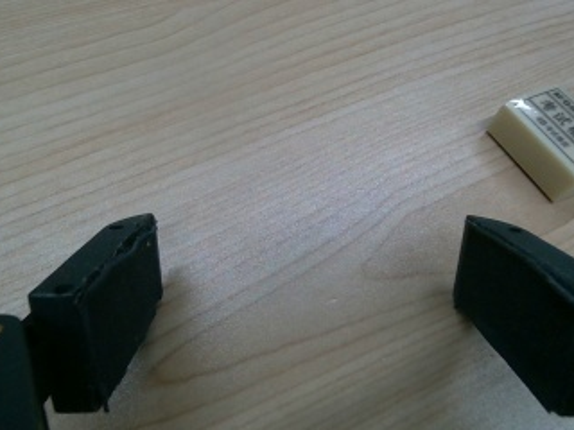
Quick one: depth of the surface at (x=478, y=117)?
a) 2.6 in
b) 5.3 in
b)
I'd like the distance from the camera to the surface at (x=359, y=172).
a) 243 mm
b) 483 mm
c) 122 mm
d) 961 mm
c)
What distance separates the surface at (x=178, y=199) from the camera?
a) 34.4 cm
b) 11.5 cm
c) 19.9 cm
b)
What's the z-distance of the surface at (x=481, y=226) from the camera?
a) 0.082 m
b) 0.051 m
a)
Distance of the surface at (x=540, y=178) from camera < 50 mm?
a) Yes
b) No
b)
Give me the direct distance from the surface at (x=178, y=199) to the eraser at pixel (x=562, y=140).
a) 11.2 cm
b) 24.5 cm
a)
